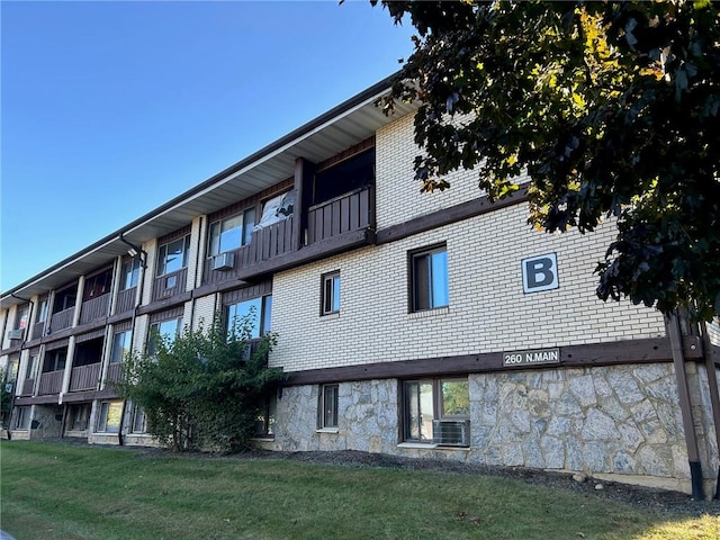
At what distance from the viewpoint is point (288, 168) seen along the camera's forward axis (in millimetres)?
14359

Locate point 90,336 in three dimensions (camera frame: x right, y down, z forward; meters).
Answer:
(-11.20, 2.78, 22.61)

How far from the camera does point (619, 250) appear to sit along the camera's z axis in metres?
3.77

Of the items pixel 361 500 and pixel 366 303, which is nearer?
pixel 361 500

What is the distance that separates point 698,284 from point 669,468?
475cm

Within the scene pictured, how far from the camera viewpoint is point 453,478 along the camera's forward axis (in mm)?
7582

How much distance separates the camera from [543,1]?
3430 mm

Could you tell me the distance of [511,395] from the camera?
8.68m

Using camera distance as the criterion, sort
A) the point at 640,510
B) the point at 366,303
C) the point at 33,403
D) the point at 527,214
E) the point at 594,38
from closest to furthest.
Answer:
the point at 594,38, the point at 640,510, the point at 527,214, the point at 366,303, the point at 33,403

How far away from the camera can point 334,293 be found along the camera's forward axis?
12.7m

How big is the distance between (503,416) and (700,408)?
9.12 ft

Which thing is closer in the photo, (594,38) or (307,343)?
(594,38)

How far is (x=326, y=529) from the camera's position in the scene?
19.8 ft

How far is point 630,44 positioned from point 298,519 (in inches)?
234

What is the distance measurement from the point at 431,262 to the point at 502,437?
363 centimetres

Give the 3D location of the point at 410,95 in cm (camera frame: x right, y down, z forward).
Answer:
(47, -164, 511)

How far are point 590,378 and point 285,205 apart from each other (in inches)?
361

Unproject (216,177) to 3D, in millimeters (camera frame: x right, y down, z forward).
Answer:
(-4002, -2589, 15172)

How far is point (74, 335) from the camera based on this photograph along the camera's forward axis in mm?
23594

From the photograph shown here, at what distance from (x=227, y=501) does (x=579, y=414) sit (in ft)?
17.0

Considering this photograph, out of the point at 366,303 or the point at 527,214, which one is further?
the point at 366,303

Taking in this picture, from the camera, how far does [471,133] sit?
15.9 ft

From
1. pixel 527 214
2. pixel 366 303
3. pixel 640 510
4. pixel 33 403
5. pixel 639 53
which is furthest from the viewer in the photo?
pixel 33 403
